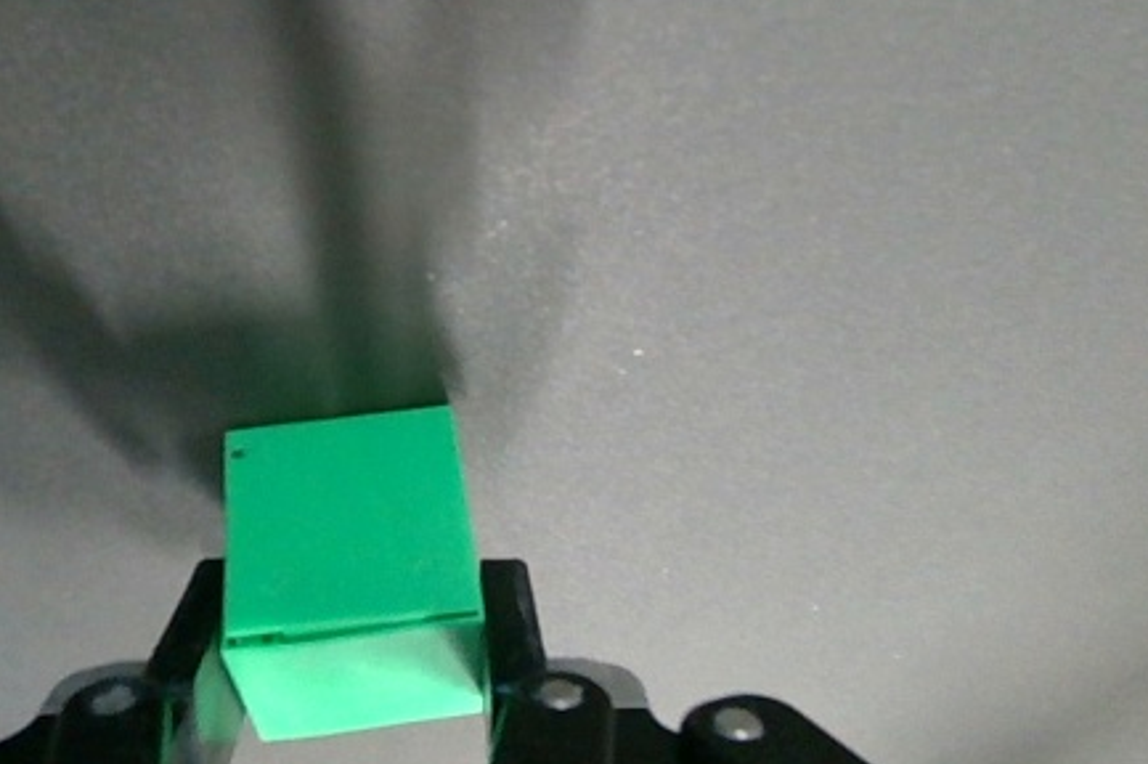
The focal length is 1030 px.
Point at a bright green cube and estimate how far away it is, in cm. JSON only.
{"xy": [345, 566], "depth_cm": 13.7}
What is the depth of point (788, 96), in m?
0.12
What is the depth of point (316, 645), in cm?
13.2
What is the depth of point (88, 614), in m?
0.19
